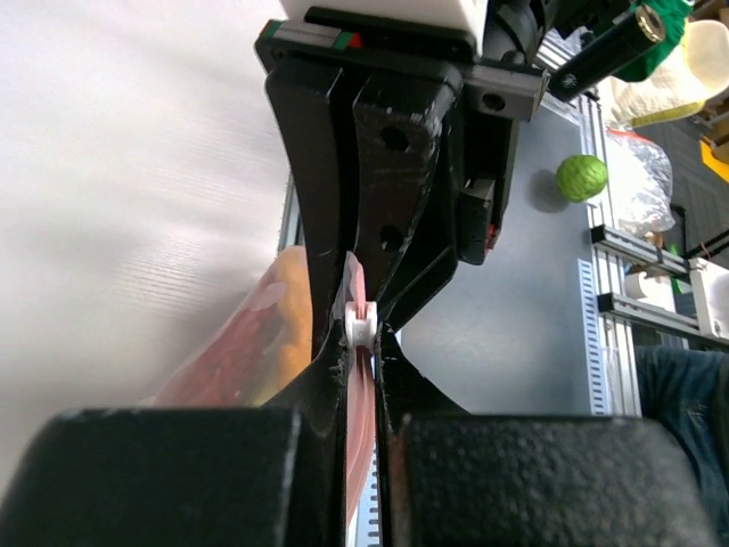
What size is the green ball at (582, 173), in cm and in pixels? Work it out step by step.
Physical span ≈ 7.4 cm
Edges: (582, 154), (582, 202)
Apparent span = 202 - 154 = 48 px
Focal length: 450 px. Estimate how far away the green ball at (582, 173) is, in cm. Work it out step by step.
Depth = focal length * physical span / apparent span = 450 * 7.4 / 48 = 69.4 cm
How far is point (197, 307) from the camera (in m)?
0.410
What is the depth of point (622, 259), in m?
0.781
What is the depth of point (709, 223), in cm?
287.1
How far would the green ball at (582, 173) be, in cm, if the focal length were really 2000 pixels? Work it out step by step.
Depth = focal length * physical span / apparent span = 2000 * 7.4 / 48 = 308.3 cm
